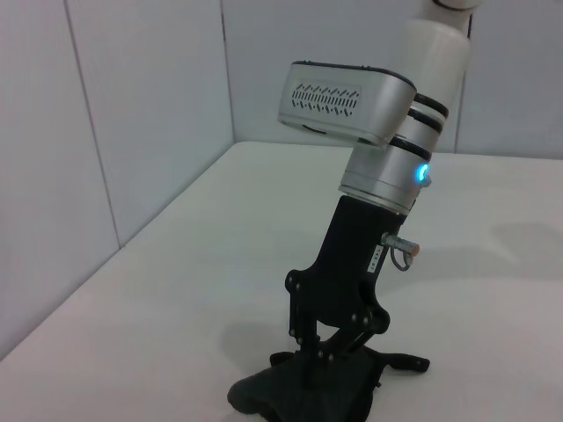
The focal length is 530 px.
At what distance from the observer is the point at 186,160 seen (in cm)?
83.7

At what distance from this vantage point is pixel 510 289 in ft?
1.915

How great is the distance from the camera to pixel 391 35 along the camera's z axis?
843 mm

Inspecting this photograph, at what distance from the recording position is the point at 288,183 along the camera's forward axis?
0.844m

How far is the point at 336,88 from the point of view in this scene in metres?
0.367

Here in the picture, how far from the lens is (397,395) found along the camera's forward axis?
0.460 m

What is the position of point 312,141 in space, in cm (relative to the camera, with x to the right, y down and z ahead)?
(6.7, -13.2, 97.6)

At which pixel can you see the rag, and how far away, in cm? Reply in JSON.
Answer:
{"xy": [295, 398], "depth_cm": 40.5}

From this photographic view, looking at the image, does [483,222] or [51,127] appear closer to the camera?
[51,127]

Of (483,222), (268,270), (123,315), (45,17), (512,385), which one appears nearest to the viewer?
(512,385)

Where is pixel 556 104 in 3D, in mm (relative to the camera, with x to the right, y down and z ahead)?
(435, -170, 839)

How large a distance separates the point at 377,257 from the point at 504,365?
0.192 metres

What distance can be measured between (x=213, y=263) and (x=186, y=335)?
13.0 centimetres

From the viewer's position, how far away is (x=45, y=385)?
0.488 metres

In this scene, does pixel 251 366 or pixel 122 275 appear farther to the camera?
pixel 122 275

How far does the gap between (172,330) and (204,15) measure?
20.17 inches

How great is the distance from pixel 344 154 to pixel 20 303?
1.909 feet

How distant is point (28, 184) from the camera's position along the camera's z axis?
20.78 inches
